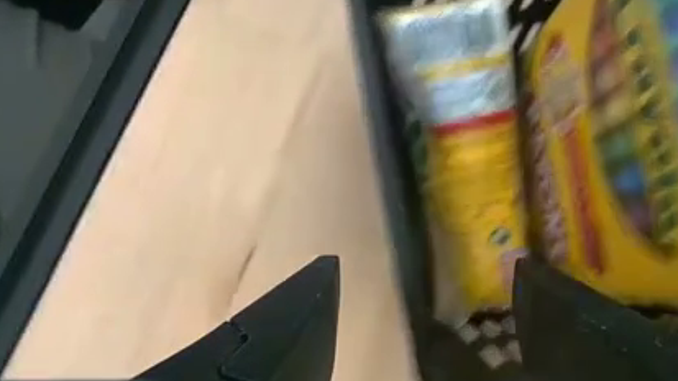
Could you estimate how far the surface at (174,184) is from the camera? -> 7.3 inches.
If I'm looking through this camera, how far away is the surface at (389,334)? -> 7.0 inches.
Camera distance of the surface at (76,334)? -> 7.0 inches.
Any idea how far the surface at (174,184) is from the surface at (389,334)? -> 3.5 inches.
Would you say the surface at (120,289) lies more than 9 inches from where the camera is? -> No.
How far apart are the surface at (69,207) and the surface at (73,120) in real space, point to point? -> 1.2 inches.
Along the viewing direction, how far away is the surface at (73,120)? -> 7.5 inches.
